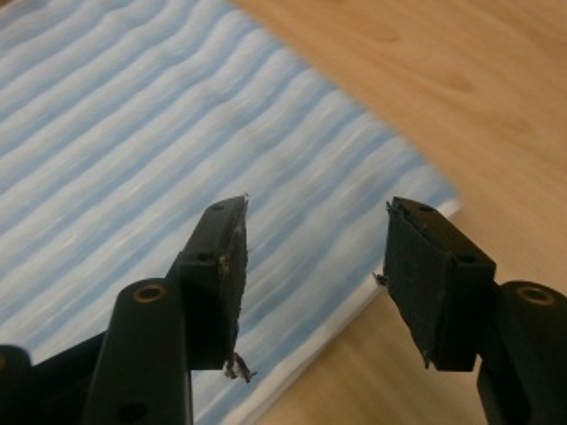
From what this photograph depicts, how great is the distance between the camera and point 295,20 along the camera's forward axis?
0.748 feet

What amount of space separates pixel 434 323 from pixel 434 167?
13.3 cm

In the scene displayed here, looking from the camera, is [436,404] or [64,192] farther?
[64,192]

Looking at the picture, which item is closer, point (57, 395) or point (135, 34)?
point (57, 395)

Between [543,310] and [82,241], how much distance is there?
0.597 ft

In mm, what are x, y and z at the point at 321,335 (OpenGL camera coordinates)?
(16, -53, -166)

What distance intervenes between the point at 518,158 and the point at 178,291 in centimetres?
19.1

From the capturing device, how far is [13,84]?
8.42 inches

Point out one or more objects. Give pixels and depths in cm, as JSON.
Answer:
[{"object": "striped cloth", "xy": [84, 177], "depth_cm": 19.3}]

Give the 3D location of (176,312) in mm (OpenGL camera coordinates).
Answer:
(-18, -17, -64)

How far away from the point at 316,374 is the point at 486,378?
100mm

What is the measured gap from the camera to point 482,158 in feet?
0.64

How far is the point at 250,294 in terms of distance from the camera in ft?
0.57

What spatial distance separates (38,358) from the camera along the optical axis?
16.4cm

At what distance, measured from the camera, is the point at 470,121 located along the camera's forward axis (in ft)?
0.66

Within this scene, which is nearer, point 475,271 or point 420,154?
point 475,271

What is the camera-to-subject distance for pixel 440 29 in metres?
0.22

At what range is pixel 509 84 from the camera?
21.0 cm
